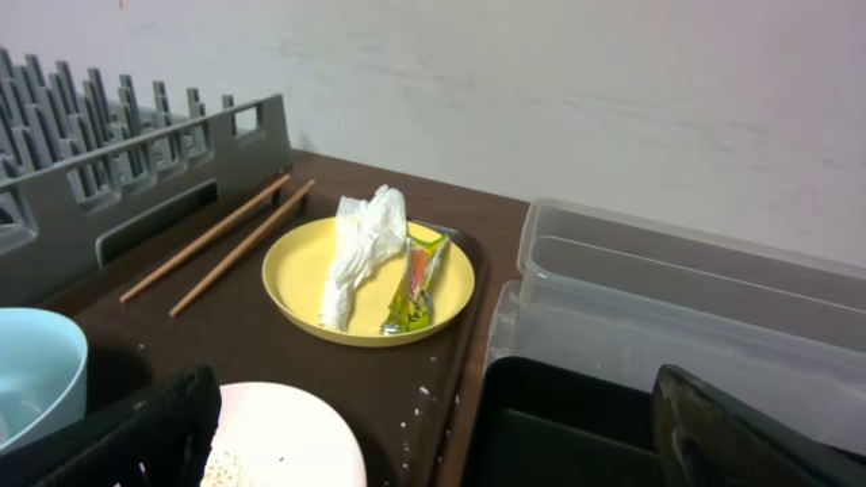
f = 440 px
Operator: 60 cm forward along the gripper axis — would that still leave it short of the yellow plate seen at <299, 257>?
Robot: nope
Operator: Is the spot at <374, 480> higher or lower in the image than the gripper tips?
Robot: lower
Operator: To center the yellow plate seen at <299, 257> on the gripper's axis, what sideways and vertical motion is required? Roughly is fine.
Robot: left 12 cm, down 11 cm
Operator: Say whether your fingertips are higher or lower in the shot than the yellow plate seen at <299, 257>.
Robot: lower
